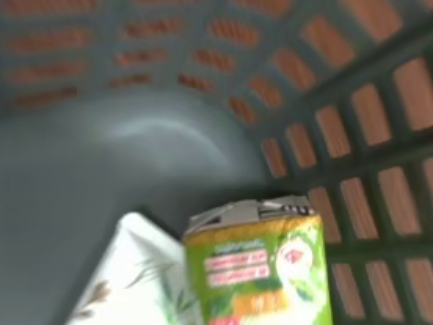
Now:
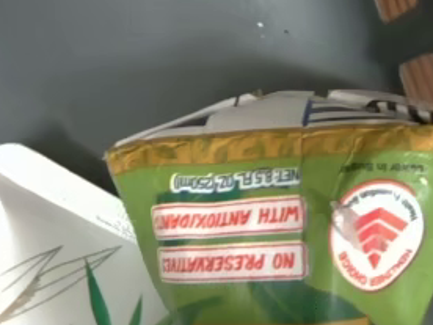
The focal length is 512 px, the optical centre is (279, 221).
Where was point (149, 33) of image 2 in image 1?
[161, 179]
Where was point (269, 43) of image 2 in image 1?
[218, 185]
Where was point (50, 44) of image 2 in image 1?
[114, 183]
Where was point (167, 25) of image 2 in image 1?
[169, 175]
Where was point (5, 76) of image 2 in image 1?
[92, 197]
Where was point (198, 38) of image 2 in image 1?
[184, 181]
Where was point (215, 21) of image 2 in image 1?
[193, 173]
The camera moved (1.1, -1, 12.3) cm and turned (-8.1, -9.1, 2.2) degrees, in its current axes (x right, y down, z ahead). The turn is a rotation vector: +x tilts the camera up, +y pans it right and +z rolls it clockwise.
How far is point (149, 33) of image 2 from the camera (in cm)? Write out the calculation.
Same point in image 1: (161, 179)
Lens distortion: small
Corrected for the turn = (161, 179) rotated by (8.1, 9.1, -2.2) degrees = (240, 110)
Shift in x = 240 - 149 = 91 px
Pixels from centre = 240 - 279 = -39 px
Depth = (focal length * move right - pixels from centre * move ahead) / shift = (512 * 1.1 - (-39) * 12.3) / 91 = (563.2 - (-479.7)) / 91 = 1042.9 / 91 = 11.5 cm
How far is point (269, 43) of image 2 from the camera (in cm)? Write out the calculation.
Same point in image 1: (218, 185)
Lens distortion: small
Corrected for the turn = (218, 185) rotated by (8.1, 9.1, -2.2) degrees = (297, 112)
Shift in y = 112 - 43 = 69 px
Pixels from centre = 112 - 221 = -109 px
Depth = (focal length * move down - pixels from centre * move ahead) / shift = (512 * (-1) - (-109) * 12.3) / 69 = (-512 - (-1340.7)) / 69 = 828.7 / 69 = 12.0 cm
